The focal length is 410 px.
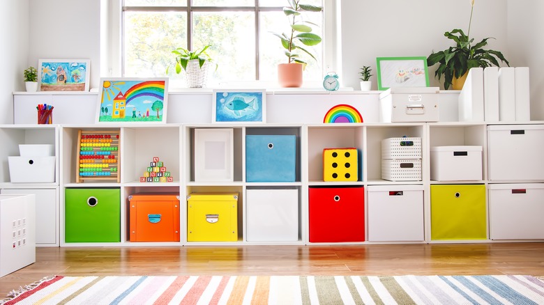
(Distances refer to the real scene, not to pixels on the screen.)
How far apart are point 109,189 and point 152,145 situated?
53 centimetres

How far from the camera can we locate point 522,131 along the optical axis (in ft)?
9.07

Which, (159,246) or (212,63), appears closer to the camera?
(159,246)

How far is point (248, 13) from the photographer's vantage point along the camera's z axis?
3432mm

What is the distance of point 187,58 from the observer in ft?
10.3

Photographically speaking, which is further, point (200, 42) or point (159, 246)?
point (200, 42)

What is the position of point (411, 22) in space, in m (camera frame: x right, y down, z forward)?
(1.11, -1.03, 3.26)

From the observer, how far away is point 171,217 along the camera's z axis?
2789 mm

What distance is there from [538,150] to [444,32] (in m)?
1.14

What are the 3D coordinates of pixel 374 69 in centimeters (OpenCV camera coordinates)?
(80, -65, 324)

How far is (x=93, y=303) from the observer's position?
1668mm

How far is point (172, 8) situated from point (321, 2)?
124cm

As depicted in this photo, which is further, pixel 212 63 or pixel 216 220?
pixel 212 63

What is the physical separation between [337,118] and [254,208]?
929 mm

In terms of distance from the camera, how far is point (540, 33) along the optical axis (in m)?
2.92

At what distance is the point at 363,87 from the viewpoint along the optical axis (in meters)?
3.14

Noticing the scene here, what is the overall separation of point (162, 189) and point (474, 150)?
2249 mm

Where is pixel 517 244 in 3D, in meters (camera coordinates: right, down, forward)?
(1.63, 0.61, 2.73)

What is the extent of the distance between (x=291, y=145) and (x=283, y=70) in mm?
701

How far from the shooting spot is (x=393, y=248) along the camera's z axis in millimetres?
2645

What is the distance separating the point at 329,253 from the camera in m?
2.52
